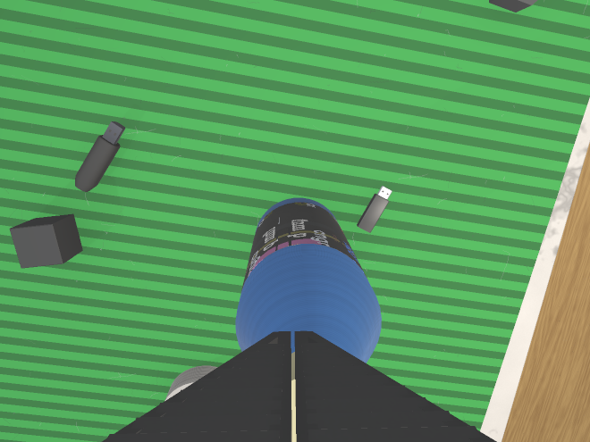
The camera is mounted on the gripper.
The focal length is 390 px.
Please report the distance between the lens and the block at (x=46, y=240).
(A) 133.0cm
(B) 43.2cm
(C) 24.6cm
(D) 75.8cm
(C)
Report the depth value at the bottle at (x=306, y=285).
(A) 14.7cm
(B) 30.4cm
(A)
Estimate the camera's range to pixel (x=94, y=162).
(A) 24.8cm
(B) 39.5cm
(A)
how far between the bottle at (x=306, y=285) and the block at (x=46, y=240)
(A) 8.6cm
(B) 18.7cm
(B)
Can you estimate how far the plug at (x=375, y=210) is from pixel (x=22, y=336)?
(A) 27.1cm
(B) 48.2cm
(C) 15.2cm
(A)
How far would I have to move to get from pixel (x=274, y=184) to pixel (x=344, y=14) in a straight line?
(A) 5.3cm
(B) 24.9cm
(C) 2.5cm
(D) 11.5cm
(D)
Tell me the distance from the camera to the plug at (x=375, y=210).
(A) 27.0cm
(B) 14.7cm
(A)
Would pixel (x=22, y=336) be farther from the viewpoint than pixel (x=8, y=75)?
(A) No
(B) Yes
(B)
